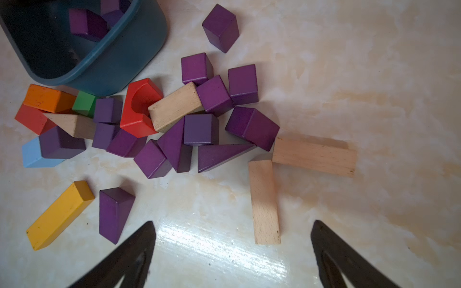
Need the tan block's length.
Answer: 6.0 cm
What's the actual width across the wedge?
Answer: 3.3 cm
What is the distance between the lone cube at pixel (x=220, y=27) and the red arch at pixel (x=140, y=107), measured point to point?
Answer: 12.7 cm
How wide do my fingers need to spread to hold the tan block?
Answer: 3.0 cm
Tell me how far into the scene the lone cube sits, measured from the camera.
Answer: 18.1 cm
